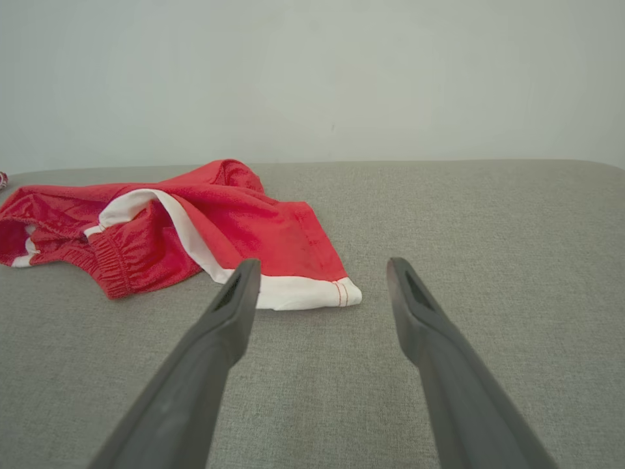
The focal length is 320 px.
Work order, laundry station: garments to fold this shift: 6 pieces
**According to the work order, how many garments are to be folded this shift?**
6 pieces

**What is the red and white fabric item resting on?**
A grey surface

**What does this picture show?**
A crumpled red and white piece of clothing lies on a grey surface in front of a pale wall, with two dark gripper fingers reaching in from the bottom.

**How far is the spot at (44, 77) beyond the garment at (178, 228) as seen from the camera?**
It's 342 millimeters farther away.

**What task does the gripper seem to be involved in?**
It seems to be handling a piece of clothing, perhaps to pick it up or fold it.

